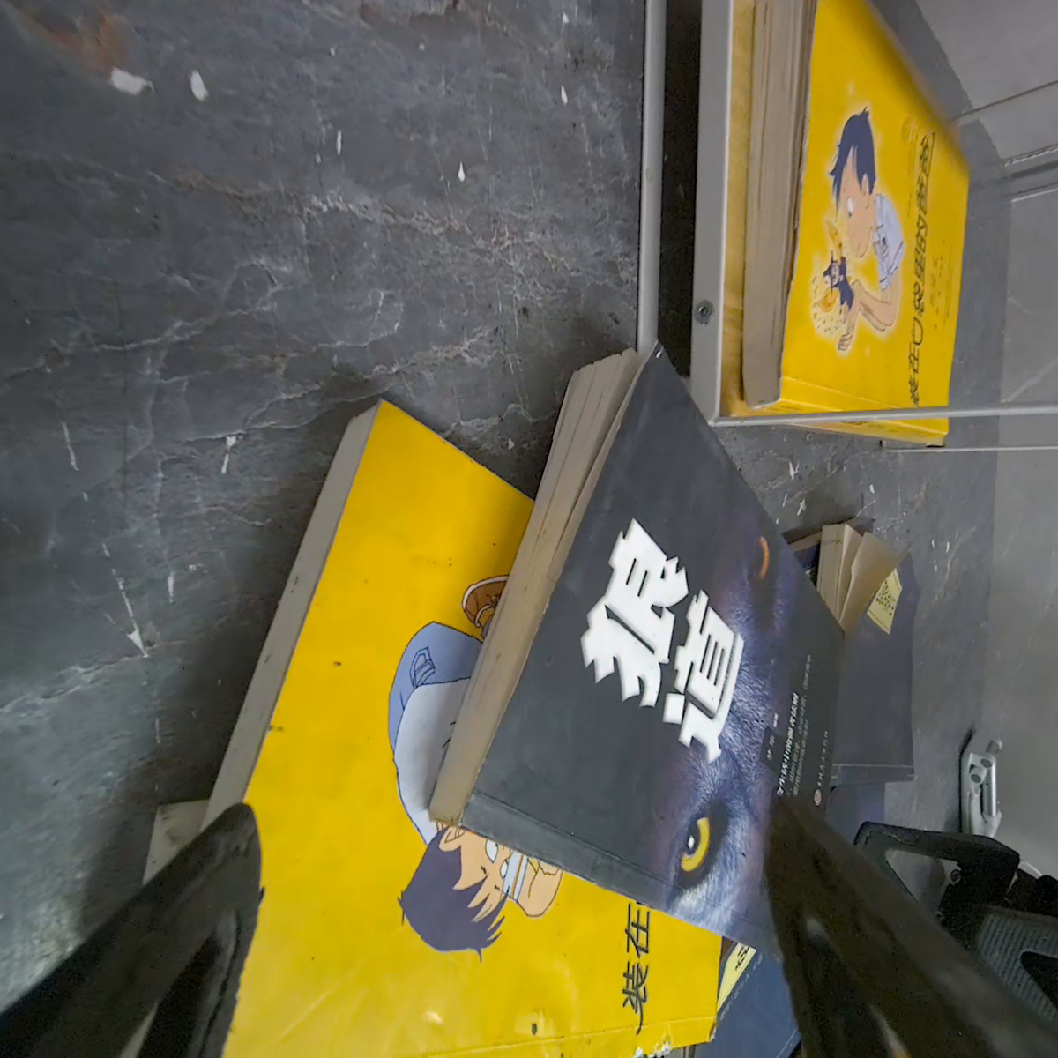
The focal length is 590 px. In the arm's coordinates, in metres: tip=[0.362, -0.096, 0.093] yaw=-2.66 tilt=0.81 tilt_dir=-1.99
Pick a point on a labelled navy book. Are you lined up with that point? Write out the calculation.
Labelled navy book: pixel (655, 681)
Where the gripper would land, going straight down: (350, 735)
Error right in the picture ≈ 0.105 m
Error up in the picture ≈ -0.005 m (as if seen from straight overhead; perspective puts the point's pixel above the landing spot)
Picture right, in the arm's axes = (cos(yaw), sin(yaw)) = (cos(-2.66), sin(-2.66)) = (-0.886, -0.463)
Picture up, in the arm's axes = (-sin(yaw), cos(yaw)) = (0.463, -0.886)
Move = error right × picture right + error up × picture up = 0.105 × (-0.886, -0.463) + (-0.005) × (0.463, -0.886) = (-0.095, -0.044) m
Goal = tip + move = (0.362, -0.096) + (-0.095, -0.044) = (0.267, -0.140) m
Length of the move = √((-0.095)² + (-0.044)²) = 0.105 m
Lined up (within 0.02 m)? 0.105 ≥ 0.02, so no
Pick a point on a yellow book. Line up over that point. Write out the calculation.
Yellow book: pixel (426, 942)
Where the gripper would land, going straight down: (350, 735)
Error right in the picture ≈ 0.019 m
Error up in the picture ≈ -0.053 m
Picture right, in the arm's axes = (cos(yaw), sin(yaw)) = (cos(-2.66), sin(-2.66)) = (-0.886, -0.463)
Picture up, in the arm's axes = (-sin(yaw), cos(yaw)) = (0.463, -0.886)
Move = error right × picture right + error up × picture up = 0.019 × (-0.886, -0.463) + (-0.053) × (0.463, -0.886) = (-0.041, 0.038) m
Goal = tip + move = (0.362, -0.096) + (-0.041, 0.038) = (0.321, -0.058) m
Length of the move = √((-0.041)² + 0.038²) = 0.056 m
Already lined up (within 0.02 m)? 0.056 ≥ 0.02, so no
